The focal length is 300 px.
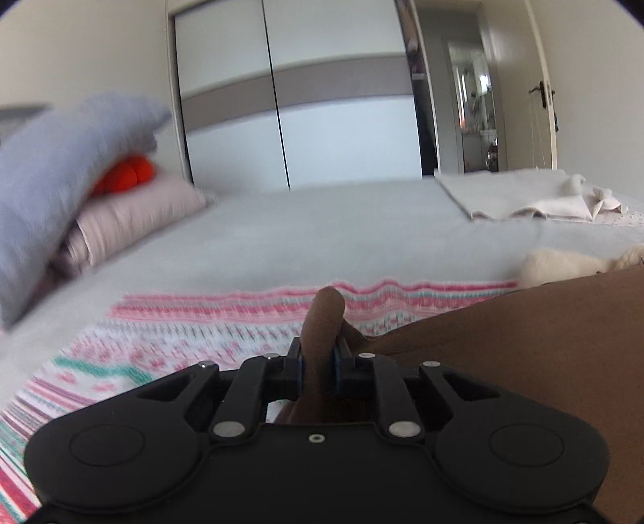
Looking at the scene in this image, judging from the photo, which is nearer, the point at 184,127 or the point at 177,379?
the point at 177,379

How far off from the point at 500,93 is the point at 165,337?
8.581ft

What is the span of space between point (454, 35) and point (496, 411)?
380.5 cm

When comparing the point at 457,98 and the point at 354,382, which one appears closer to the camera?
the point at 354,382

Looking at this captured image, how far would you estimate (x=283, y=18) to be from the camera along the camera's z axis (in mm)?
1369

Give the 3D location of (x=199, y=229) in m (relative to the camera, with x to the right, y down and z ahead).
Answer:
(-0.278, -0.106, 0.685)

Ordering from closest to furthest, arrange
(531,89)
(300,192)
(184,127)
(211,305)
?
(211,305) < (300,192) < (531,89) < (184,127)

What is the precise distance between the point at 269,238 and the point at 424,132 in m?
1.532

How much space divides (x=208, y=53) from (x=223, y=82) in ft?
0.929

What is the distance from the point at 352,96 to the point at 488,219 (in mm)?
1452

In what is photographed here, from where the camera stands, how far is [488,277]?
259 millimetres

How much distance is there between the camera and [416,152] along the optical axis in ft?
5.295

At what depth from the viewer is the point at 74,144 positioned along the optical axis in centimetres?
44.3

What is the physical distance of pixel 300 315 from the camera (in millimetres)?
255

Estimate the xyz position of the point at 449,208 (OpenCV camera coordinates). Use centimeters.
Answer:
(26.7, -12.7, 54.0)

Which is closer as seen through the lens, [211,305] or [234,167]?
[211,305]

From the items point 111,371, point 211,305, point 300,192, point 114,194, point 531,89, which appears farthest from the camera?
point 531,89

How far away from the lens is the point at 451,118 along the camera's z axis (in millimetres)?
2774

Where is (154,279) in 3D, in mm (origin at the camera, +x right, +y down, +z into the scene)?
(-236, 10, 397)

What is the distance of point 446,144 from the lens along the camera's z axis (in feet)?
9.460

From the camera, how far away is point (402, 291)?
0.262 metres

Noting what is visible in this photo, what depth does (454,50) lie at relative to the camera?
2.480 m

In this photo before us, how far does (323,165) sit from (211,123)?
816 mm
